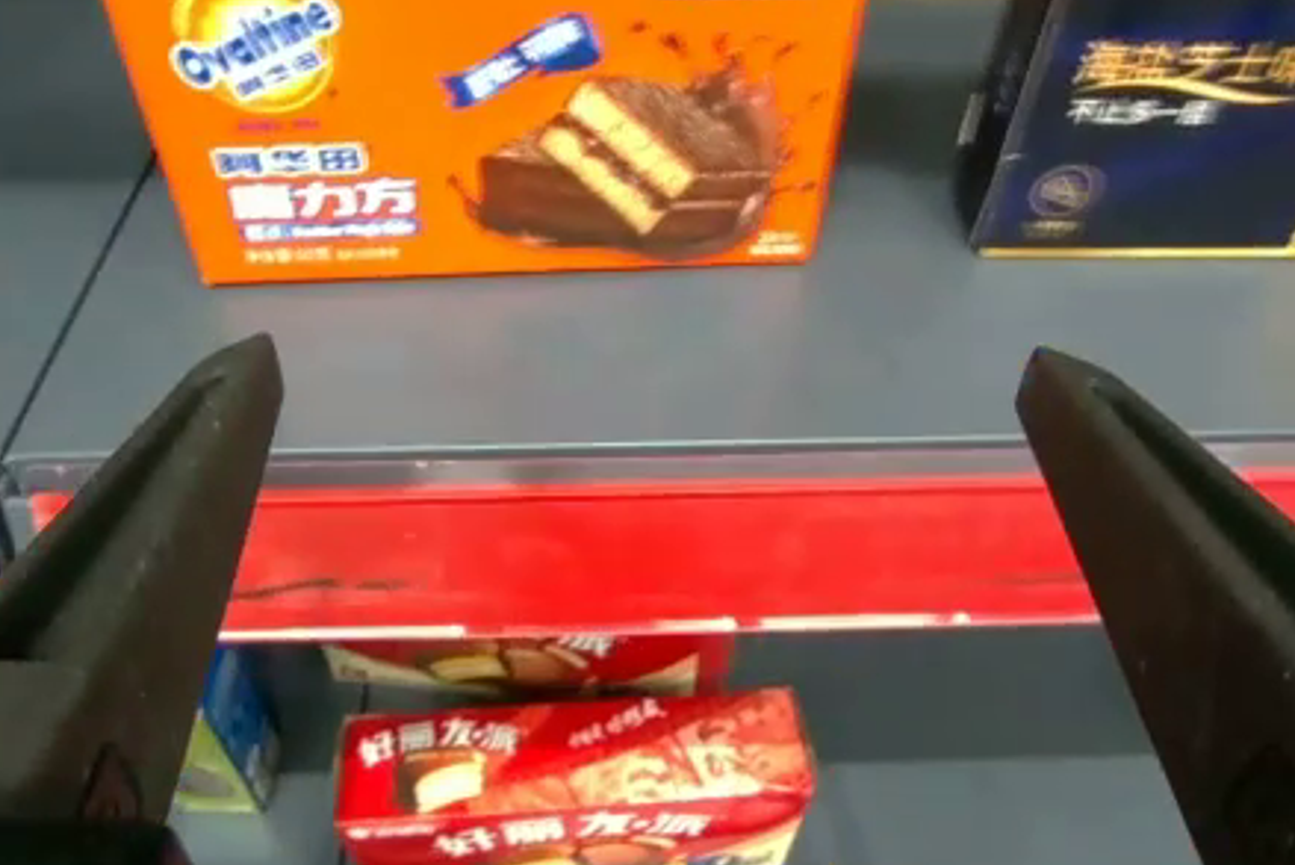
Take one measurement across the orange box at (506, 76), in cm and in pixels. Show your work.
Physical size ~ 17.1 cm
Edge pixels: (131, 76), (845, 76)
Size in pixels = 845 - 131 = 714 px
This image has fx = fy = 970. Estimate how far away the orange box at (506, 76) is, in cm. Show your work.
Distance from the camera = focal length * physical size / size in pixels = 970 * 17.1 / 714 = 23.2 cm
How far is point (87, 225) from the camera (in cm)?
29.9
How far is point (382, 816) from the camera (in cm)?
47.2
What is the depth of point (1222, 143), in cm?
25.5
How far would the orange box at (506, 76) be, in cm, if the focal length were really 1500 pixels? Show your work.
Distance from the camera = focal length * physical size / size in pixels = 1500 * 17.1 / 714 = 35.9 cm
